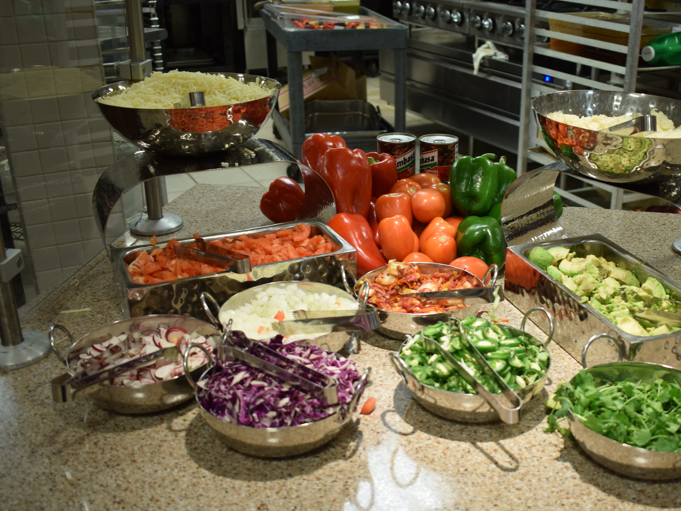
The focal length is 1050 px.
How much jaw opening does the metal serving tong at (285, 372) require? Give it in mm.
34 millimeters

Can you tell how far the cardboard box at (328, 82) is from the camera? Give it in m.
3.997 meters

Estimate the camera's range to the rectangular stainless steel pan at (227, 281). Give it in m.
1.800 meters

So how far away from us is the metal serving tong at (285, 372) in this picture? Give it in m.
1.502 meters

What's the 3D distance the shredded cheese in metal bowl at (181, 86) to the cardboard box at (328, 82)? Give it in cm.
212.3 centimeters

